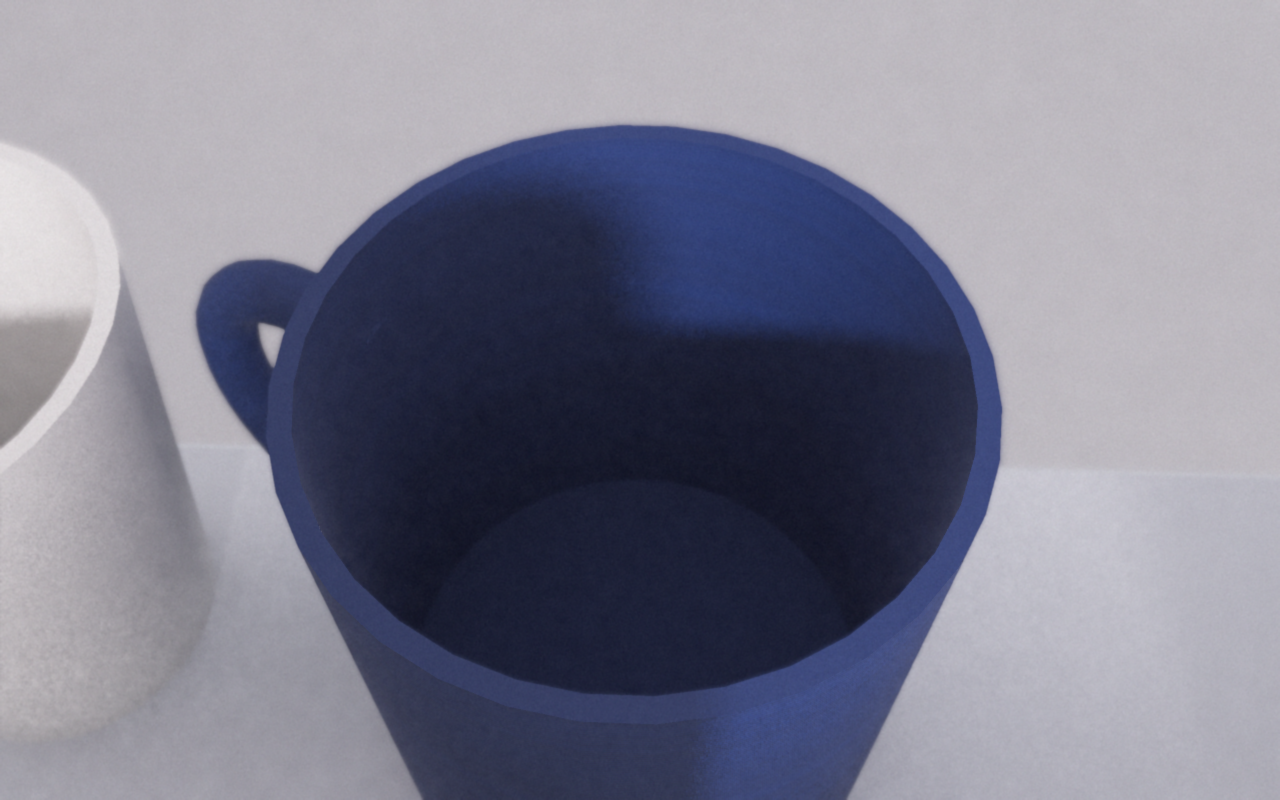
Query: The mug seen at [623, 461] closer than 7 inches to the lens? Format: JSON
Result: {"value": false}
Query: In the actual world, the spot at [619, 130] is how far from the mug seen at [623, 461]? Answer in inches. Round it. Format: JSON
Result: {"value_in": 3}
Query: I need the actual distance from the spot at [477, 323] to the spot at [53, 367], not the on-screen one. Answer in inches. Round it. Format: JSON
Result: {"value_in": 3}
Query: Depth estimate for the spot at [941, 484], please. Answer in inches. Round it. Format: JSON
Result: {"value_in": 6}
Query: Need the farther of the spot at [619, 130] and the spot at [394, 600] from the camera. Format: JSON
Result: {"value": "spot at [394, 600]"}
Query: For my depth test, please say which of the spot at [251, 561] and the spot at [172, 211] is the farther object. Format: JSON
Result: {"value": "spot at [172, 211]"}
